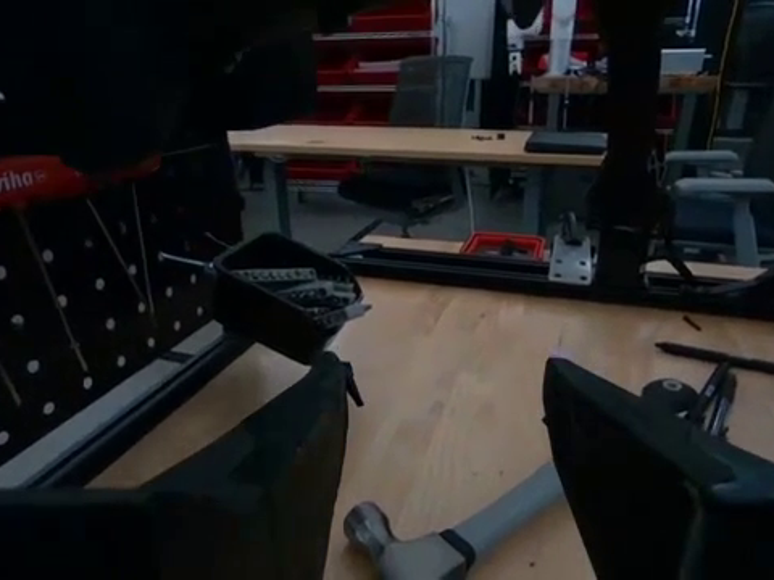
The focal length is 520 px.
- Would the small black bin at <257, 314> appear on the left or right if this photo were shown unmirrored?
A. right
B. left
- B
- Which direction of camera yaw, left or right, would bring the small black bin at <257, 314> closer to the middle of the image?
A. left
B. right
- A
